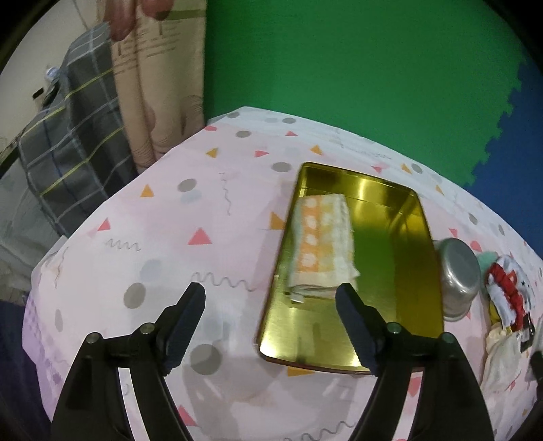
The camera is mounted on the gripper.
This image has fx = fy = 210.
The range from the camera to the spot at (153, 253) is 23 centimeters.
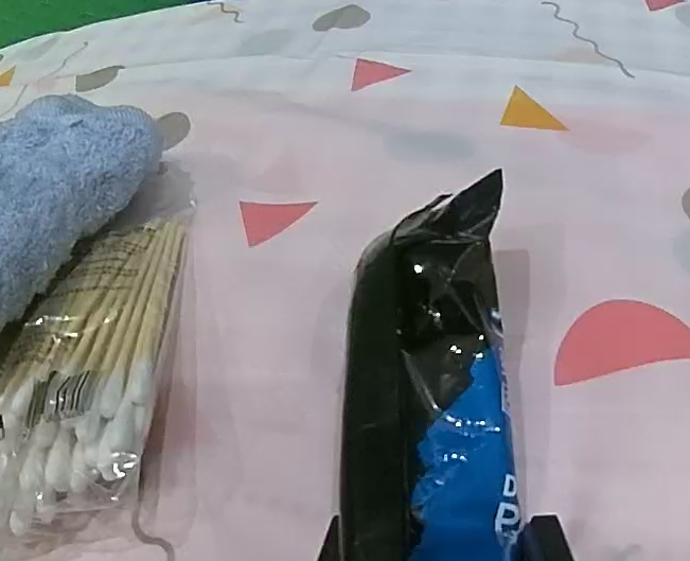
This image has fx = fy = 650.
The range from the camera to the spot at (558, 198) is 20 centimeters.
